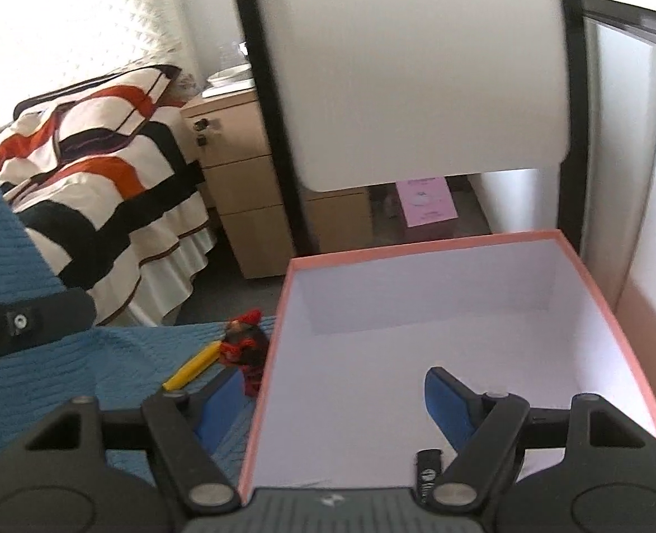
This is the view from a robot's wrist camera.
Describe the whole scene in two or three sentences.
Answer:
A dark gripper with blue pads reaches in from the bottom of the view, over an open white box with a pinkish rim that has a small black object inside. To the left of the box, a yellow item and a small red-and-black figure lie on a blue textured cloth. Behind them are a bed with a boldly striped cover, a light wood drawer unit and a pale panel in a dark frame.
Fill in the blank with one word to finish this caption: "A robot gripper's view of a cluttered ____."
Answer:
Bedroom
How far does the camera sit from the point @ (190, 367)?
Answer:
~492 mm
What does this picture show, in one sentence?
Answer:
It shows a gripper's view of an open, pink-edged white box beside a blue cloth with small items on it, with a bed and wooden drawers behind.
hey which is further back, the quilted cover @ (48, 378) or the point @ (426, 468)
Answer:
the quilted cover
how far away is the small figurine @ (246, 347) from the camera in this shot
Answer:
~413 mm
